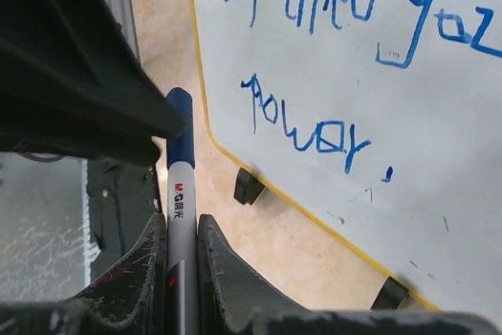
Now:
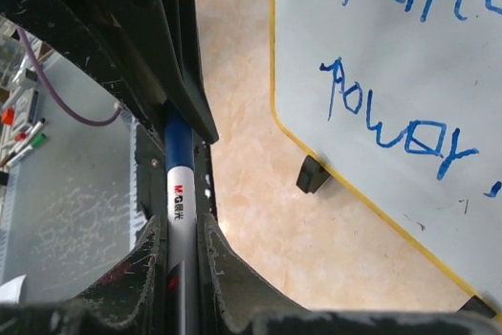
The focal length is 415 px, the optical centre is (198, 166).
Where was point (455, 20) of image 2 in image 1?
[334, 30]
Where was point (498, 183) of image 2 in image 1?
[390, 168]
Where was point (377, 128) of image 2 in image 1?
[293, 134]
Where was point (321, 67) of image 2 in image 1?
[242, 84]
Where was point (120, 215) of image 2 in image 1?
[74, 249]
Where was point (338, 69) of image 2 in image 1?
[255, 84]
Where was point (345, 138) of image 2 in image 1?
[270, 147]
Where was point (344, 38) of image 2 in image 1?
[255, 56]
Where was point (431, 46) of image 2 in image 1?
[321, 54]
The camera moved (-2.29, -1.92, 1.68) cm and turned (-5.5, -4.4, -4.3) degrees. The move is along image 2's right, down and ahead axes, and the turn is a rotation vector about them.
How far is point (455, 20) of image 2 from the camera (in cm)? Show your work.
Same point in image 1: (334, 30)
Lens distortion: small
Without the rotation = (334, 30) rotated by (5.5, 4.4, 4.3) degrees = (388, -8)
Disparity in x = 388 - 455 = -67 px
Pixels from centre = 388 - 198 = 190 px
Depth = (focal length * move right - pixels from centre * move ahead) / disparity = (415 * (-2.29) - 190 * 1.68) / (-67) = (-950.35 - 319.2) / (-67) = -1269.55 / (-67) = 18.9 cm
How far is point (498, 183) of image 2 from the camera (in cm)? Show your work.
Same point in image 1: (390, 168)
Lens distortion: small
Without the rotation = (390, 168) rotated by (5.5, 4.4, 4.3) degrees = (432, 144)
Disparity in x = 432 - 498 = -66 px
Pixels from centre = 432 - 198 = 234 px
Depth = (focal length * move right - pixels from centre * move ahead) / disparity = (415 * (-2.29) - 234 * 1.68) / (-66) = (-950.35 - 393.12) / (-66) = -1343.47 / (-66) = 20.4 cm
